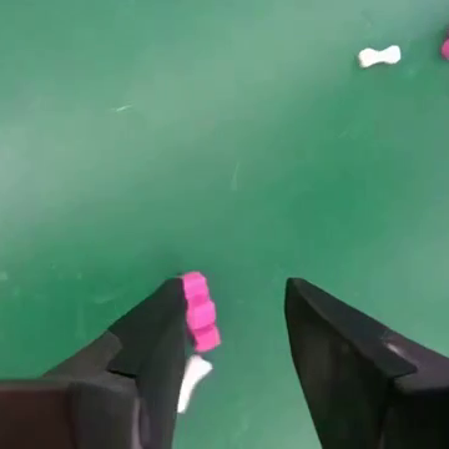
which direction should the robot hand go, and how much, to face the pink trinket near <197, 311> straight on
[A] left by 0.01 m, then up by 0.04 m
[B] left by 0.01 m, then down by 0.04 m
B

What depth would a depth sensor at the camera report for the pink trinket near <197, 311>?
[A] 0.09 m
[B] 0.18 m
B

